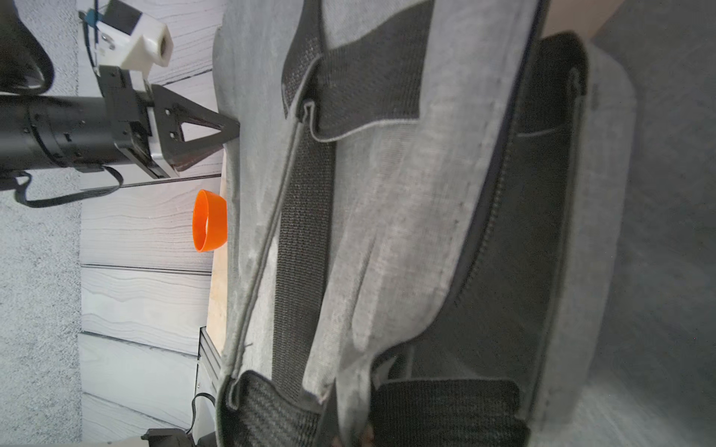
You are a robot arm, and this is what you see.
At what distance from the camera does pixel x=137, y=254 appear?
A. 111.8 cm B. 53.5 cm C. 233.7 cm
B
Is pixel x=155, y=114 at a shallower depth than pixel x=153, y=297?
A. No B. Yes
B
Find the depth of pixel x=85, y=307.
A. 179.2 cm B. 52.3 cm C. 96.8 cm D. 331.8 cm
B
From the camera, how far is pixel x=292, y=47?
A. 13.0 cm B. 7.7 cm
A
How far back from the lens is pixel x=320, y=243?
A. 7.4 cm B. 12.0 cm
B
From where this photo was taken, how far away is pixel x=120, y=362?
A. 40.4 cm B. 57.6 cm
B
